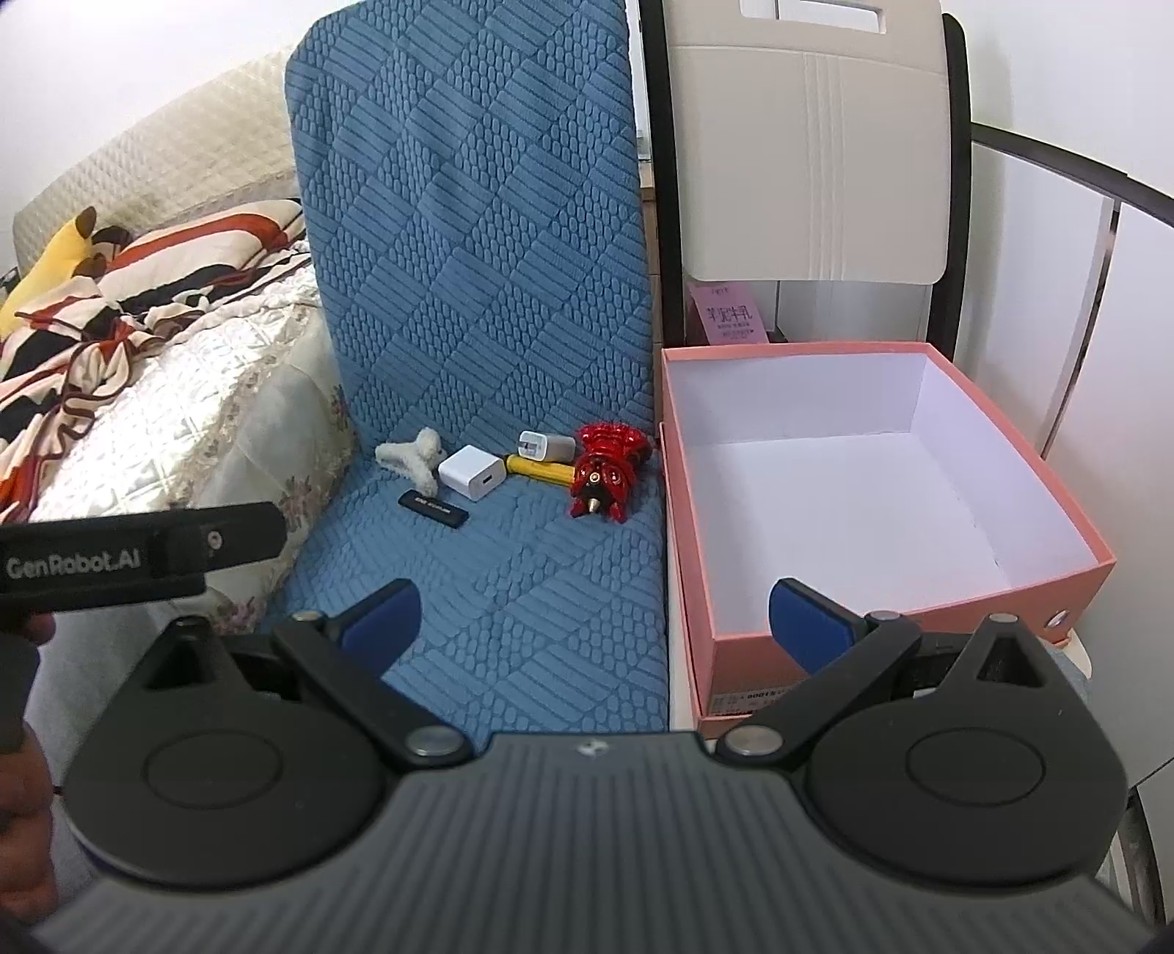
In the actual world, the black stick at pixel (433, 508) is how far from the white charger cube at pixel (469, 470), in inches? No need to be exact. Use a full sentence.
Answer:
The distance separating the black stick at pixel (433, 508) and the white charger cube at pixel (469, 470) is roughly 2 inches.
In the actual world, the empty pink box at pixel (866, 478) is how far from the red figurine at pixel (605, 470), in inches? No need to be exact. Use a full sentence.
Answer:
The distance separating the empty pink box at pixel (866, 478) and the red figurine at pixel (605, 470) is roughly 10 inches.
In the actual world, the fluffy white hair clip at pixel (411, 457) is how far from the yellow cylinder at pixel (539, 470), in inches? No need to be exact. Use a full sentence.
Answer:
The distance separating the fluffy white hair clip at pixel (411, 457) and the yellow cylinder at pixel (539, 470) is roughly 6 inches.
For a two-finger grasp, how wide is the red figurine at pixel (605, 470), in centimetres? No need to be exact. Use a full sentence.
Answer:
Side to side, the width of the red figurine at pixel (605, 470) is about 6 centimetres.
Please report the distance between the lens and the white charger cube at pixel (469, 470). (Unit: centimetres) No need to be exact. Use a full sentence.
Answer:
The z-distance from the camera to the white charger cube at pixel (469, 470) is 53 centimetres.
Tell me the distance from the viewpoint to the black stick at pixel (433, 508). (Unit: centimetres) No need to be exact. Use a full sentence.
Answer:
Looking through the camera, the black stick at pixel (433, 508) is about 51 centimetres away.
